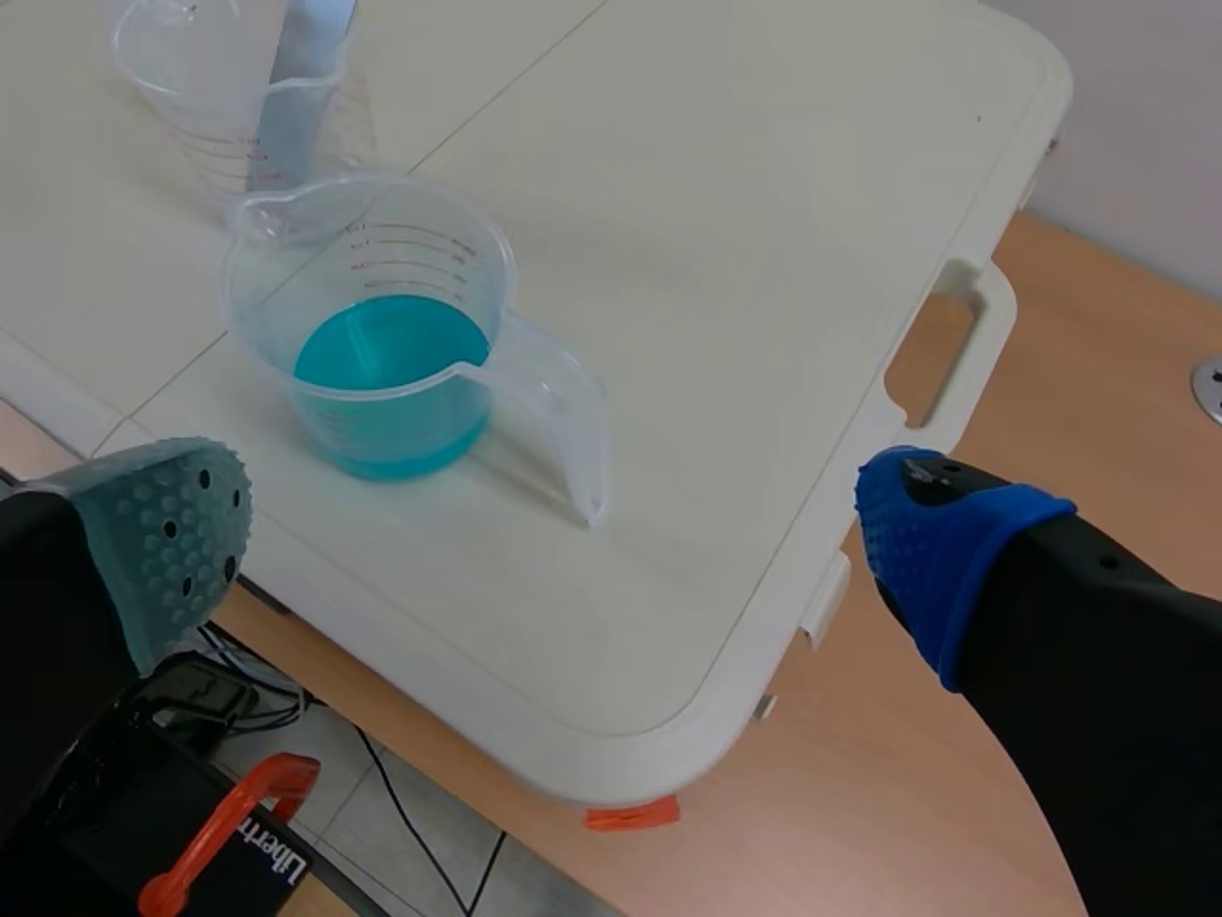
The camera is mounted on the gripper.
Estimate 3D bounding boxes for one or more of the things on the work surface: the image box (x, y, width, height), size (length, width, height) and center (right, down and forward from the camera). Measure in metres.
clear plastic measuring cup: [221, 172, 388, 353]; [0.139, 0.087, 0.086]; [-0.068, -0.039, 0.289] m

